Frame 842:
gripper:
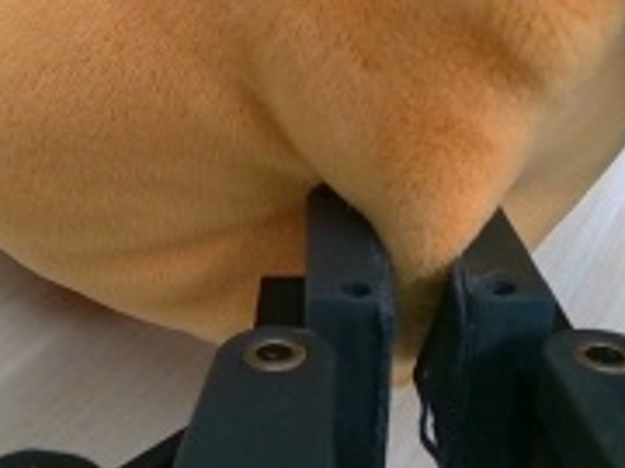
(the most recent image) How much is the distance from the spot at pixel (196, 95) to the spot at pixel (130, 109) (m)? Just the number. 0.012
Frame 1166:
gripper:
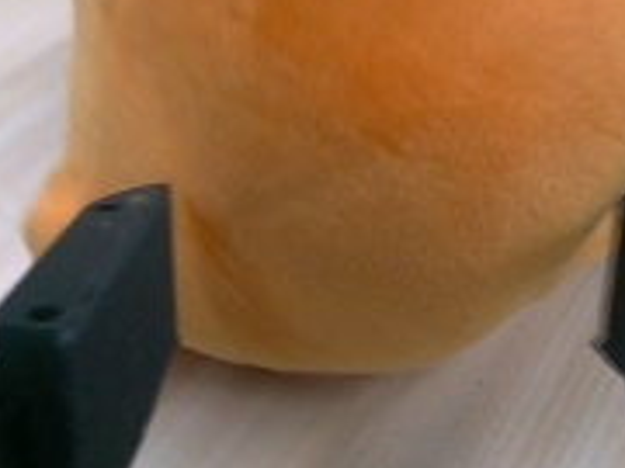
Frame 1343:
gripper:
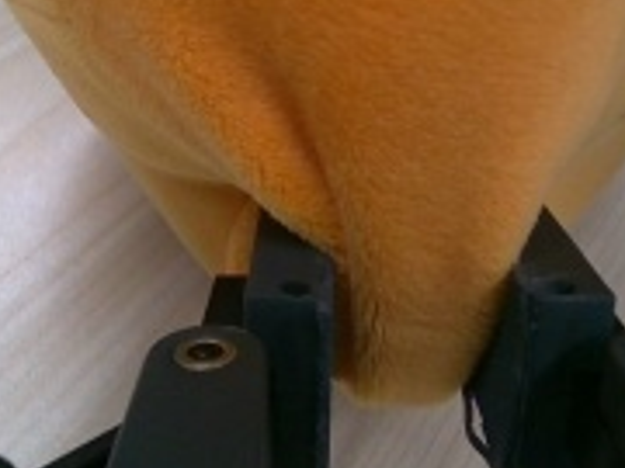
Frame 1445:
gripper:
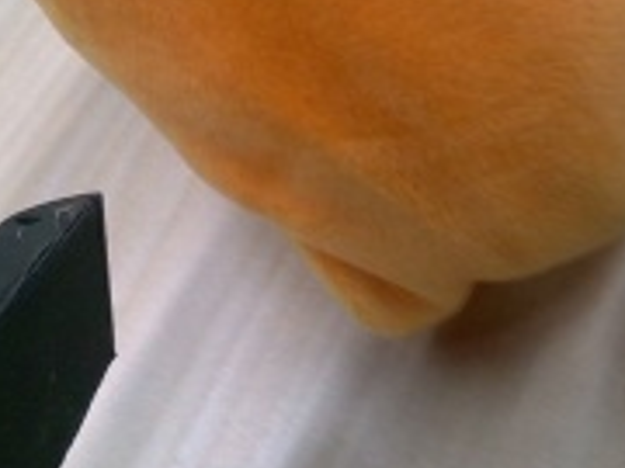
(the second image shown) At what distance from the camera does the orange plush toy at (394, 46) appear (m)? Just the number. 0.084
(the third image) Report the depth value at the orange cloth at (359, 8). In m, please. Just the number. 0.067
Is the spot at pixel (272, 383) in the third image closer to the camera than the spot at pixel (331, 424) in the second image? yep
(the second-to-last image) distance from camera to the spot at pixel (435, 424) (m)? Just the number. 0.139
